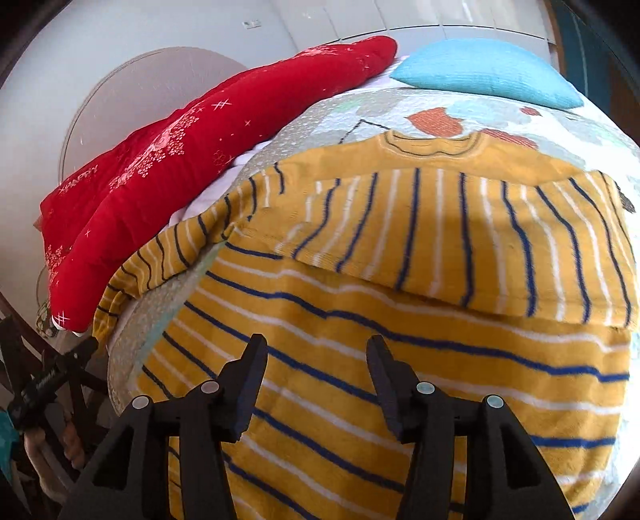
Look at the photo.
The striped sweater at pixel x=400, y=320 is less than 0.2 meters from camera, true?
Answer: Yes
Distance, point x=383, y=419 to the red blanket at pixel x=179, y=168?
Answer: Best guess: 0.488 meters.
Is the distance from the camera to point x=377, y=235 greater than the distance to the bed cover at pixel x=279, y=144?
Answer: No
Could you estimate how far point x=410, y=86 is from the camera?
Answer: The depth is 0.424 meters.
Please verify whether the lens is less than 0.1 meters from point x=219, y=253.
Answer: No
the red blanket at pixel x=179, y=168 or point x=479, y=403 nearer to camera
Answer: Point x=479, y=403, by the look of it.
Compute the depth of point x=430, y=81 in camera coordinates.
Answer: The depth is 0.345 meters.
